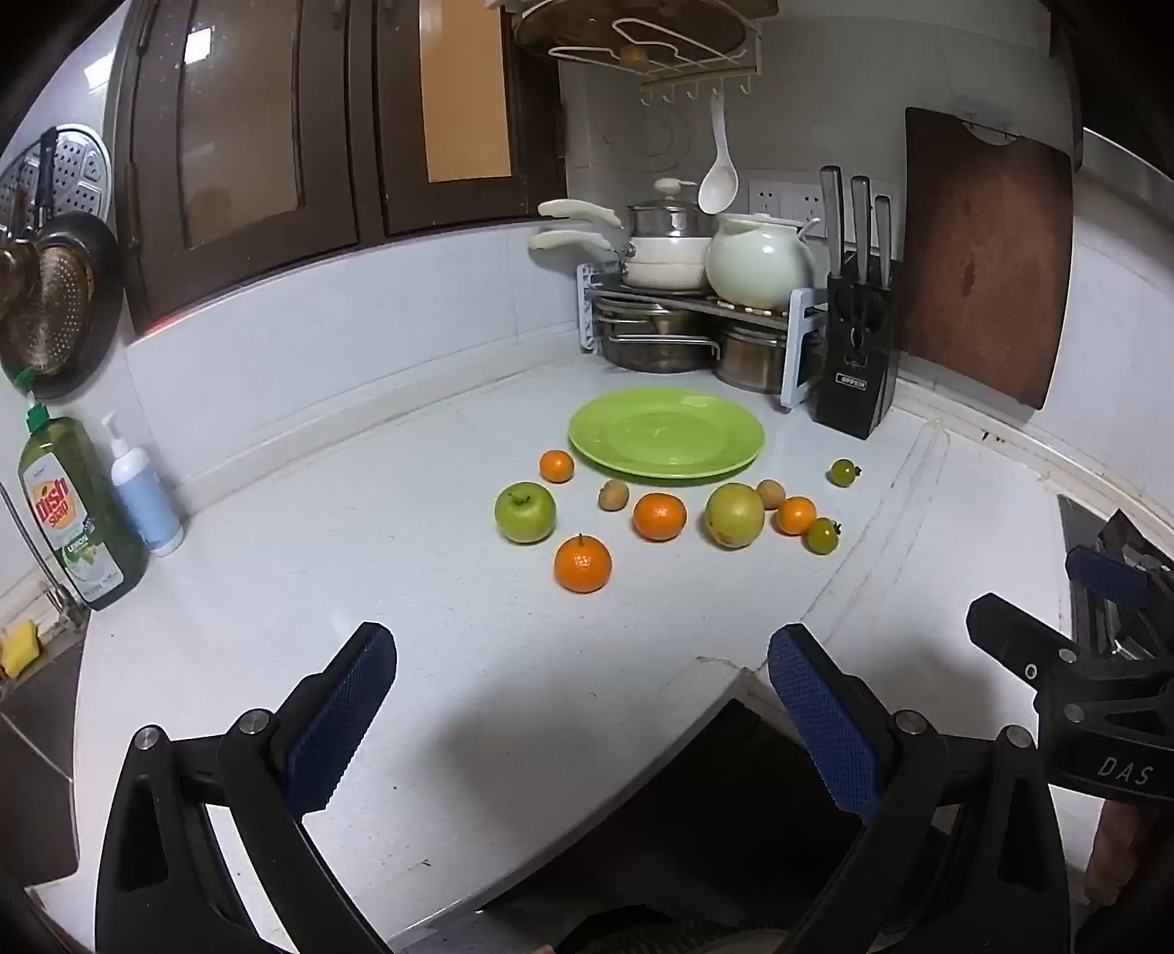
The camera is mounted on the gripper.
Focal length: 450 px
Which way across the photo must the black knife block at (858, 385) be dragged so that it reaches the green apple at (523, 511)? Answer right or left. left
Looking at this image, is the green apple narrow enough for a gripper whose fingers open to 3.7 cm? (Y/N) N
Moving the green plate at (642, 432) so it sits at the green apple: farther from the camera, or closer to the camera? closer
